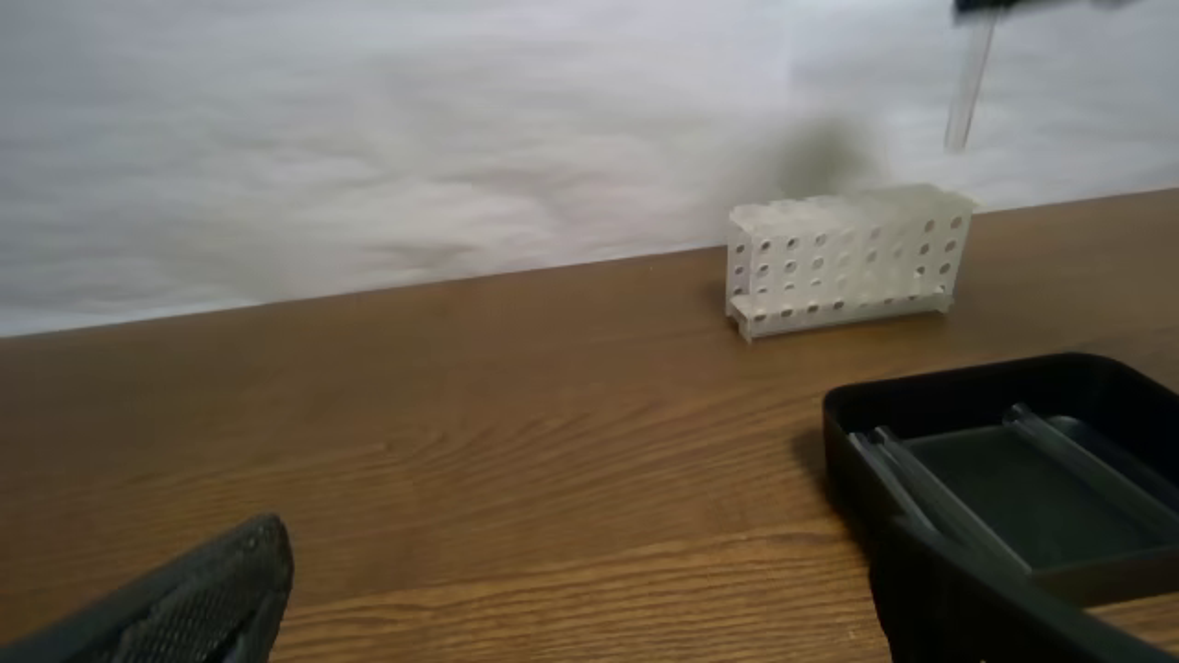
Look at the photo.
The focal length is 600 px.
camera range to the white rack near (x=848, y=258): 0.466 metres.
the white rack near (x=848, y=258) maximum length: 0.194 metres.
the white rack near (x=848, y=258) real width: 0.101 metres.
